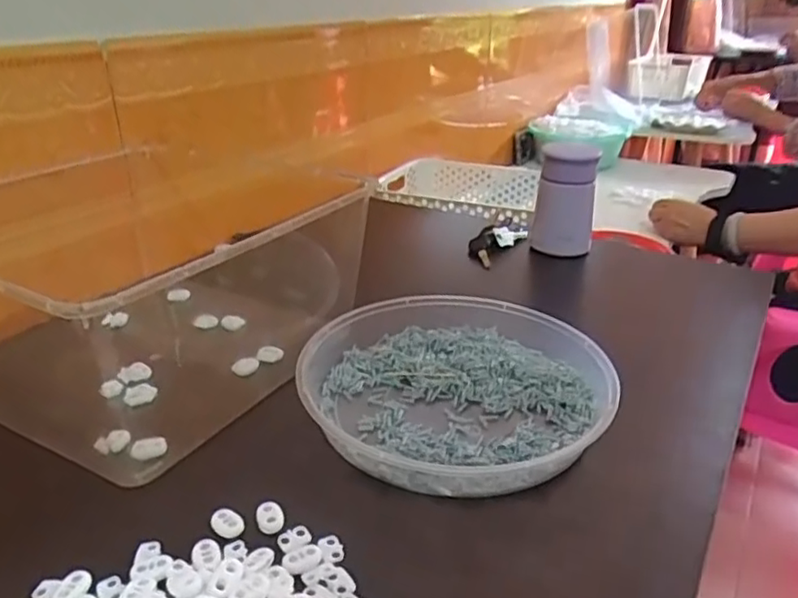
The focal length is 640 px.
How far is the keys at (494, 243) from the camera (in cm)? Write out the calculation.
Opposite edges: (471, 258), (514, 223)
Physical size ≈ 6.8 cm
Apparent size = sqrt((514 - 471)^2 + (258 - 223)^2) = 55 px
Depth = focal length * physical size / apparent size = 640 * 6.8 / 55 = 79.1 cm
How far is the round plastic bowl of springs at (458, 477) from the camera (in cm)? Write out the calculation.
Opposite edges: (298, 396), (620, 396)
Physical size ≈ 24.9 cm
Apparent size = 620 - 298 = 322 px
Depth = focal length * physical size / apparent size = 640 * 24.9 / 322 = 49.5 cm
